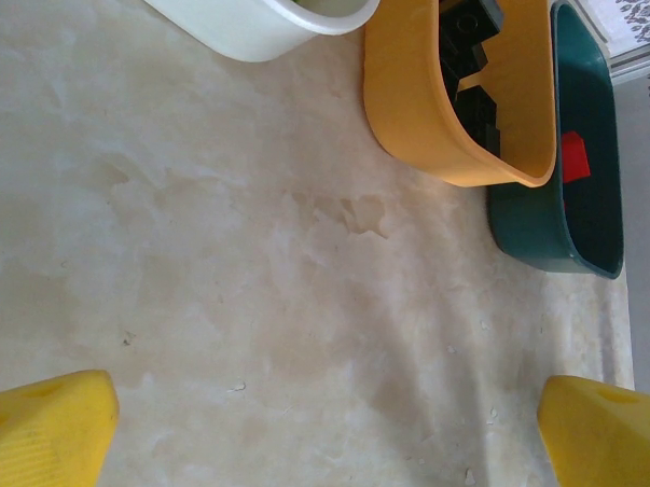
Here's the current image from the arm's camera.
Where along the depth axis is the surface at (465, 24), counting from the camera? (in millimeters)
Somewhere near 275 mm.
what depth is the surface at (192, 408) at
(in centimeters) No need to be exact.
About 18 cm from the camera.
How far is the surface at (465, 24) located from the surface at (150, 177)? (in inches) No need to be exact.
~9 in
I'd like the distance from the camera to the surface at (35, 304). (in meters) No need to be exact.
Close to 0.15 m.
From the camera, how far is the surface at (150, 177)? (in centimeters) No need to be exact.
18 cm.
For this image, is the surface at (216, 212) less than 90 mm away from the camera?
nope
